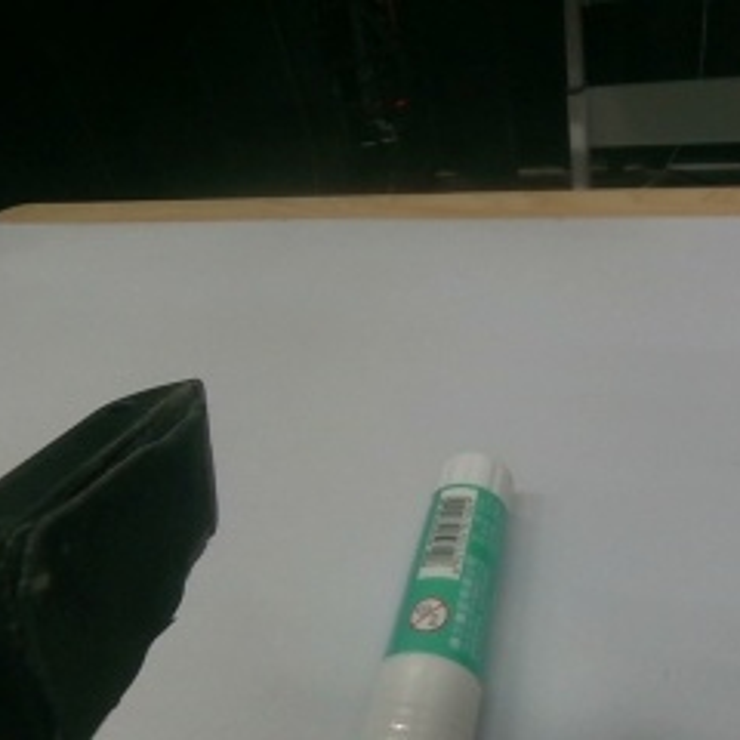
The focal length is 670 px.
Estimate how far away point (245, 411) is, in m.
0.292
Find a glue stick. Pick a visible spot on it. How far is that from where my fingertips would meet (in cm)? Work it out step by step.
Where the fingertips would meet: pixel (523, 408), depth ~ 11.2 cm
Glue stick: pixel (433, 670), depth ~ 15.3 cm
Forward = object depth - fingertip depth = 15.3 - 11.2 = 4.1 cm
Right of the fingertips ~ -1.7 cm
Down from the fingertips ~ 6.3 cm
Straight-line distance = sqrt(forward**2 + right**2 + down**2) = sqrt(4.1**2 + (-1.7)**2 + 6.3**2) = 7.7 cm
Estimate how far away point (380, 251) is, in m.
0.414
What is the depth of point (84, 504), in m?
0.063
